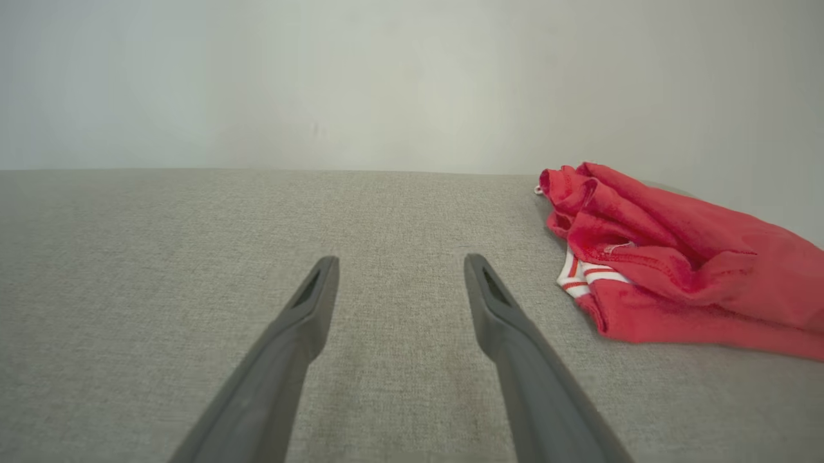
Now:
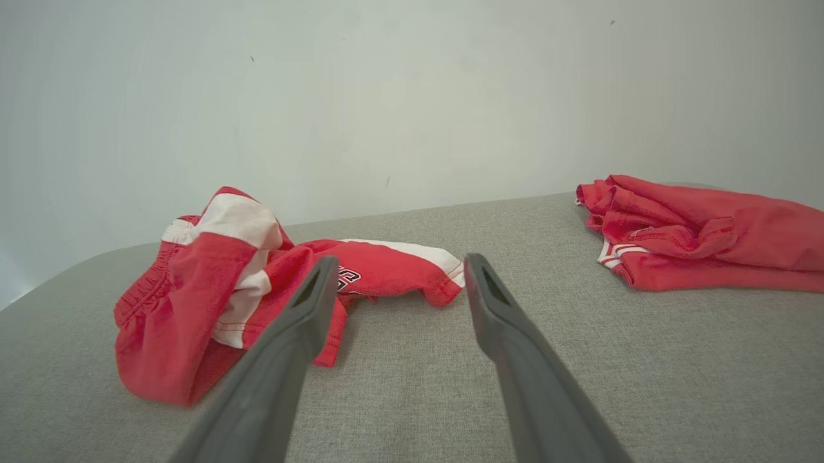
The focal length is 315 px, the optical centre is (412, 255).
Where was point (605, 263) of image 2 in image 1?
[567, 289]
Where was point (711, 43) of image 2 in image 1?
[713, 23]
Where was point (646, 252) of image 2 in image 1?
[626, 283]
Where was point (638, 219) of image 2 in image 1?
[616, 229]
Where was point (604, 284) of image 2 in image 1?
[563, 322]
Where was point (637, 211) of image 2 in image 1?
[619, 219]
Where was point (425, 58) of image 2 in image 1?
out of view
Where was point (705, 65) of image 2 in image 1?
[701, 48]
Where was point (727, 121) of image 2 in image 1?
[706, 120]
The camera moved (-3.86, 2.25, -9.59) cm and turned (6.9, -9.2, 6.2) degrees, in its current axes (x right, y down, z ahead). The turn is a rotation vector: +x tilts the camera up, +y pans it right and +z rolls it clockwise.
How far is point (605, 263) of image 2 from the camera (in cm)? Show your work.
Same point in image 1: (567, 289)
Lens distortion: small
Without the rotation = (567, 289) rotated by (-6.9, 9.2, -6.2) degrees = (645, 311)
Disparity in y = 311 - 263 = 48 px
Pixels from centre = 311 - 255 = 56 px
Depth = (focal length * move down - pixels from centre * move ahead) / disparity = (315 * 2.25 - 56 * (-9.59)) / 48 = (708.75 - (-537.04)) / 48 = 1245.79 / 48 = 26.0 cm
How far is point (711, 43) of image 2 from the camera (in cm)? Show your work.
Same point in image 1: (713, 23)
Lens distortion: too large to triangulate
Depth ≈ 43.2 cm
